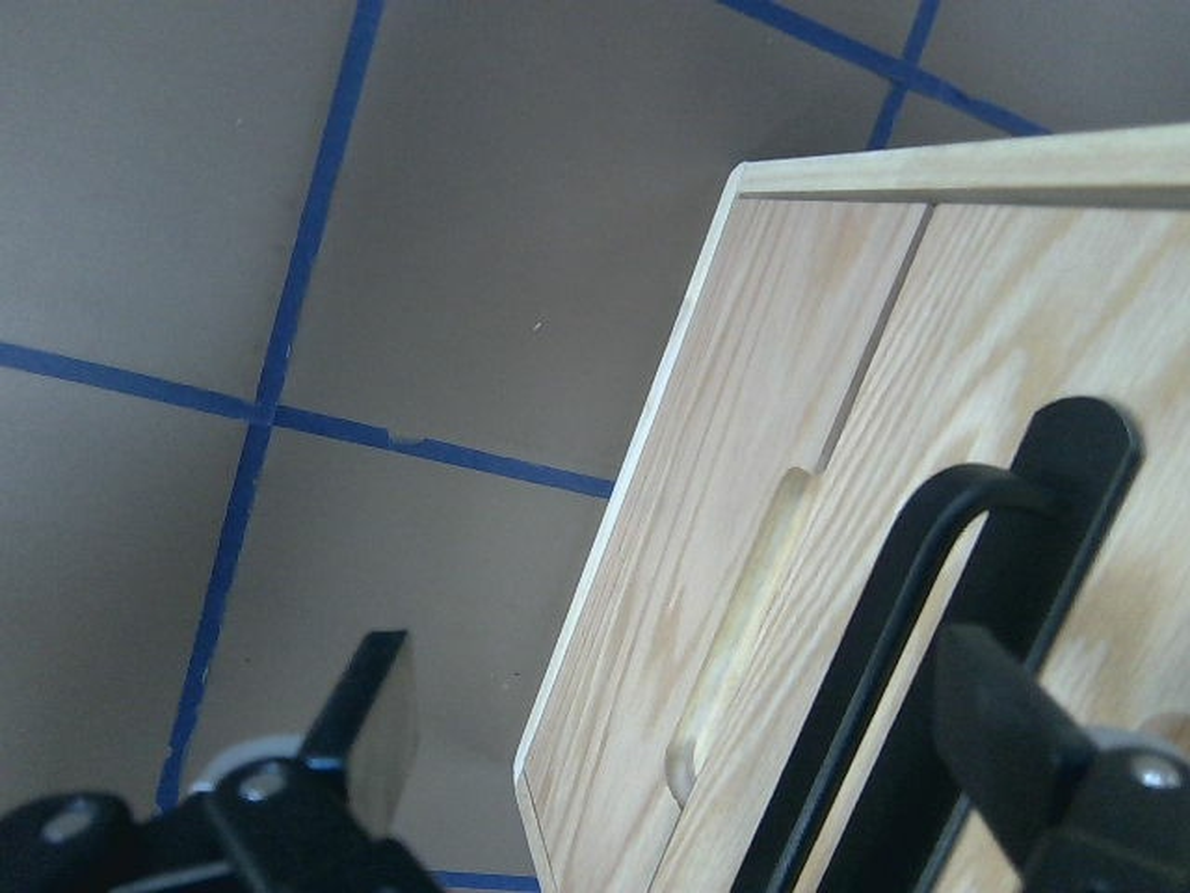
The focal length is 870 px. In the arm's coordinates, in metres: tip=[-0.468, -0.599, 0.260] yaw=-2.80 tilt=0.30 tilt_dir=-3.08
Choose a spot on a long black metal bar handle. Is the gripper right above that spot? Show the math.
Long black metal bar handle: at (1038, 493)
Spot straight below the gripper: (483, 374)
Offset right in the picture ~ 0.087 m
Offset up in the picture ~ 0.018 m (measured in the arm's xy plane; from this camera angle, the point appears below the landing spot)
Picture right, in the arm's axes = (cos(yaw), sin(yaw)) = (cos(-2.80), sin(-2.80)) = (-0.942, -0.335)
Picture up, in the arm's axes = (-sin(yaw), cos(yaw)) = (0.335, -0.942)
Move = offset right * picture right + offset up * picture up = 0.087 * (-0.942, -0.335) + 0.018 * (0.335, -0.942) = (-0.076, -0.046) m
Target = tip + move = (-0.468, -0.599) + (-0.076, -0.046) = (-0.544, -0.645) m
Length of the move = sqrt((-0.076)**2 + (-0.046)**2) = 0.089 m
Lined up (within 0.02 m)? 0.089 >= 0.02, so no
